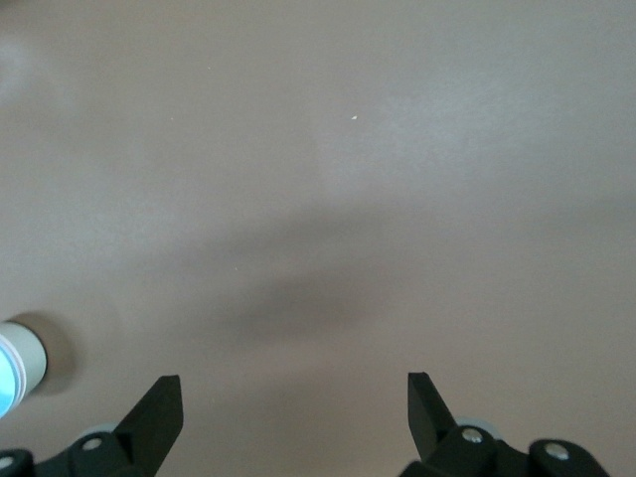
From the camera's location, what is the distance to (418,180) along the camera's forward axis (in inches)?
16.71

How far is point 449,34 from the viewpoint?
1.298ft

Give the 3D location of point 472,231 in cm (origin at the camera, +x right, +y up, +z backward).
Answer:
(16.8, 1.0, -42.4)

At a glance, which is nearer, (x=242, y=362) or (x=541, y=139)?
(x=541, y=139)

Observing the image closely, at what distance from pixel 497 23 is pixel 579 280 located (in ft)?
0.939

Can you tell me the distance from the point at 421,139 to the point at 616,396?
1.199 feet

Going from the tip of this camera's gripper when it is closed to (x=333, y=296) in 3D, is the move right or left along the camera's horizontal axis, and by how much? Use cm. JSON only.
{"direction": "right", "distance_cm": 2.6}

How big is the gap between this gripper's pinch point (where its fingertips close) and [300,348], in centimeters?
32.9

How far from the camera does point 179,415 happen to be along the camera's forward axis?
14.8 centimetres

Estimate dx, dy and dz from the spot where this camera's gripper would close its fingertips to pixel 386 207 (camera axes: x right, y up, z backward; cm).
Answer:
(8.5, 9.7, -27.1)

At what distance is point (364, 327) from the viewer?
0.465 metres

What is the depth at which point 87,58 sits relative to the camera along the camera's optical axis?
460mm

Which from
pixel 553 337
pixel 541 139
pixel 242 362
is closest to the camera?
pixel 541 139

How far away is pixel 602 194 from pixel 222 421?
1.751ft

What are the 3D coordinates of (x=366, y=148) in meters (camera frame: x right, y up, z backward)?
(0.051, 0.102, -0.428)

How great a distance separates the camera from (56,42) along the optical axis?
463 millimetres

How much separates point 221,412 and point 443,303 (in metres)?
0.328

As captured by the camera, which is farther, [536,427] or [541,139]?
[536,427]

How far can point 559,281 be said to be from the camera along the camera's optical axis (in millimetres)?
420

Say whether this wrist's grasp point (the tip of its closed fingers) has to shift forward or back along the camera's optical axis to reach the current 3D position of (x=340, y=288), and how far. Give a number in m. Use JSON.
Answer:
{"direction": "forward", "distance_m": 0.298}

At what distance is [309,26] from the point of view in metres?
0.415

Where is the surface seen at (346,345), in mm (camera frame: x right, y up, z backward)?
(32, -129, -473)

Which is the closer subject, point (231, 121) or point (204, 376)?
point (231, 121)

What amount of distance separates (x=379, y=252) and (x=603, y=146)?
25.4 centimetres

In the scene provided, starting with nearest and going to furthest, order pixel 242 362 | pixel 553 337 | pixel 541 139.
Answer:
1. pixel 541 139
2. pixel 553 337
3. pixel 242 362

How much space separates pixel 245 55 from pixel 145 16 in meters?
0.130

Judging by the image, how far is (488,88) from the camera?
0.398 metres
